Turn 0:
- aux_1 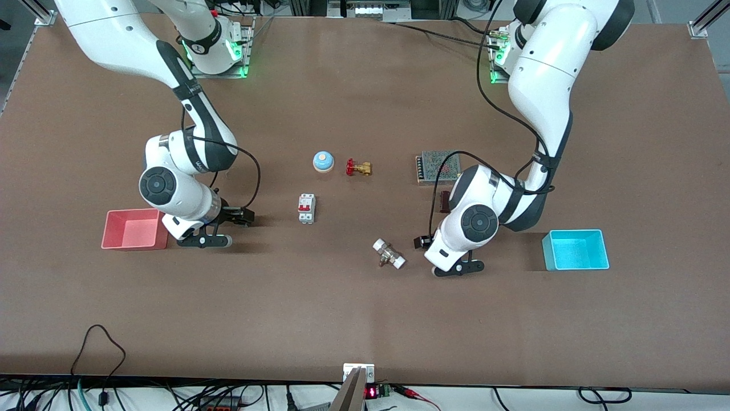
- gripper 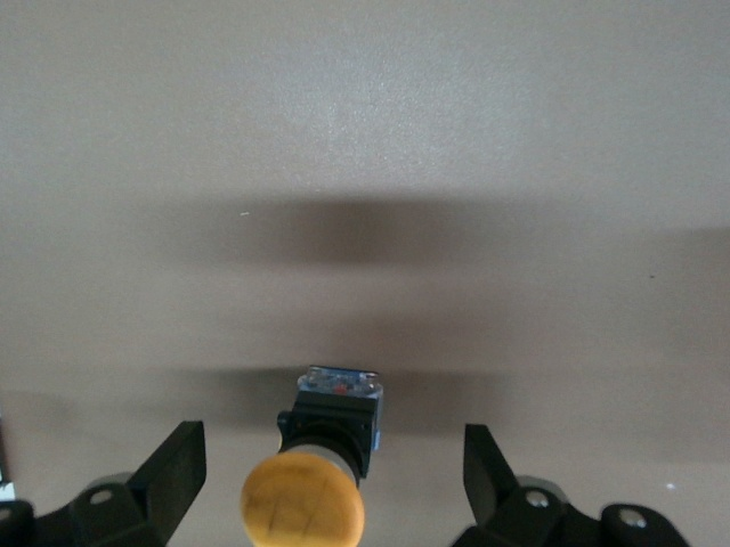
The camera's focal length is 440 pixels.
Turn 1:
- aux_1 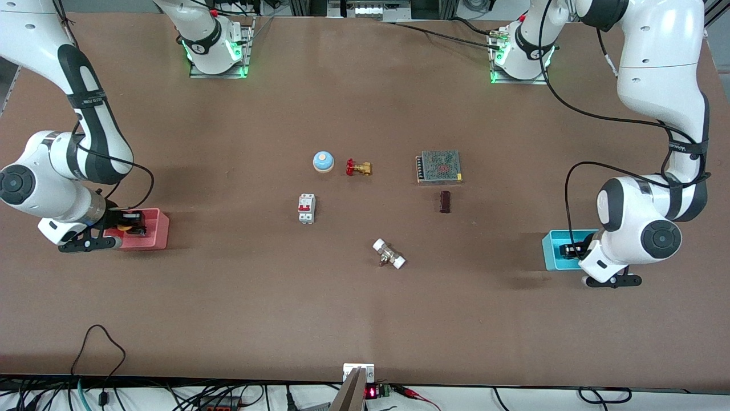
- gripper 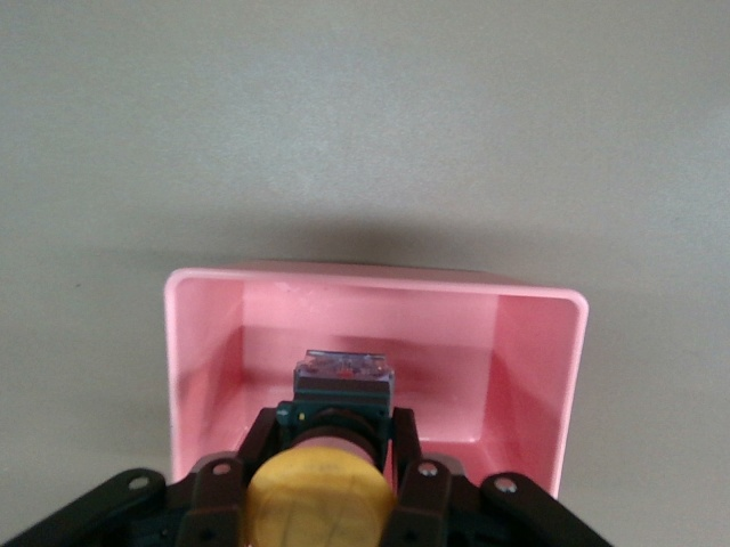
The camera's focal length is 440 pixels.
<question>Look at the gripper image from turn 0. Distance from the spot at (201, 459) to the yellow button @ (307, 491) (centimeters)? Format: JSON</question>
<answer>{"value_cm": 4.4}</answer>
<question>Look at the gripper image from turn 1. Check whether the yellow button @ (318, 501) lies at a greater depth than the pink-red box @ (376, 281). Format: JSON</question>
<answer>{"value": false}</answer>
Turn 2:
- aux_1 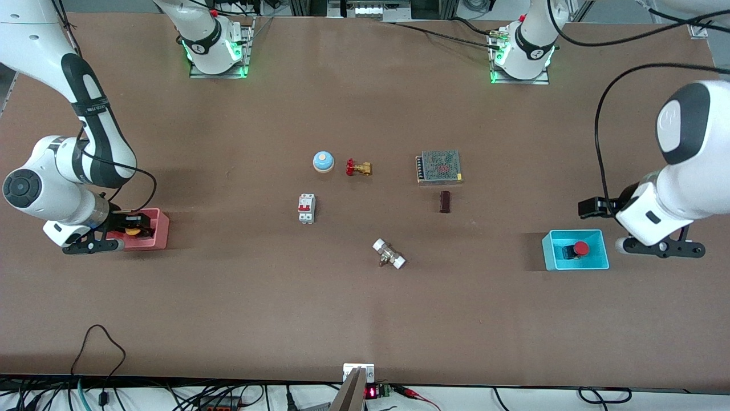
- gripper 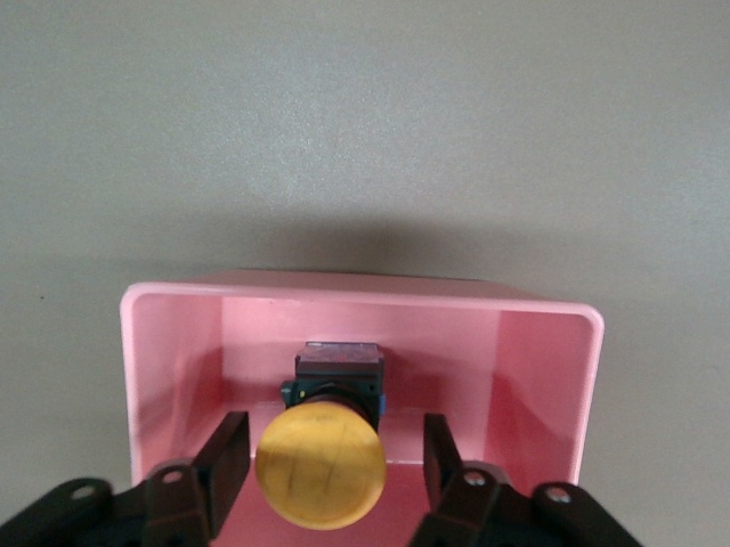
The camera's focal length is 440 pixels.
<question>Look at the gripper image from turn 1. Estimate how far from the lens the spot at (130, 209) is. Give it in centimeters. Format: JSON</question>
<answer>{"value_cm": 20.9}</answer>
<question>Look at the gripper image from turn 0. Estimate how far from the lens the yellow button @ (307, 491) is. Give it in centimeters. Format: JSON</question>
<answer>{"value_cm": 12.7}</answer>
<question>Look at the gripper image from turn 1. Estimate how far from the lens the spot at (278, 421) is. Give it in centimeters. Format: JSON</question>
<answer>{"value_cm": 15.1}</answer>
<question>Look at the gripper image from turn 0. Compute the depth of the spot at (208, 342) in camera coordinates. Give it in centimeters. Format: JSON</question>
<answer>{"value_cm": 20.3}</answer>
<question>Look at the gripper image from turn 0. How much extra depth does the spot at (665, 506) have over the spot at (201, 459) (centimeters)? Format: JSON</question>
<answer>{"value_cm": 6.5}</answer>
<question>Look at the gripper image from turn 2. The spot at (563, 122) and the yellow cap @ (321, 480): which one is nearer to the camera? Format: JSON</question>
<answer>{"value": "yellow cap @ (321, 480)"}</answer>
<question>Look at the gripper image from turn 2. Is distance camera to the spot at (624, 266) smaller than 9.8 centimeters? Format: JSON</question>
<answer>{"value": false}</answer>
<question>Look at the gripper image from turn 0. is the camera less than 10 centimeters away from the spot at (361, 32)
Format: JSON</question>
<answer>{"value": false}</answer>
